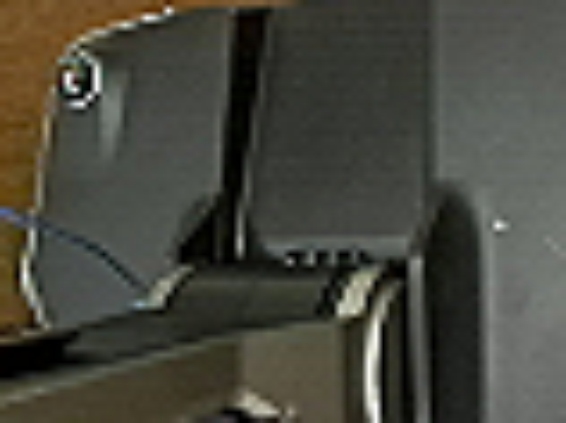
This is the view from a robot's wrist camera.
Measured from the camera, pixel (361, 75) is 549 mm away.
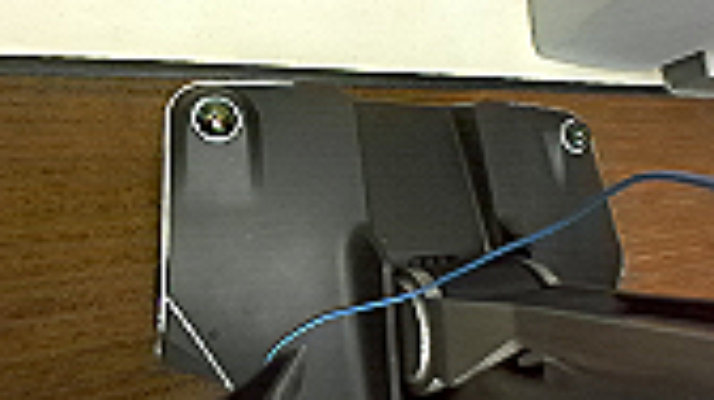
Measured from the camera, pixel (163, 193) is 416 mm away.
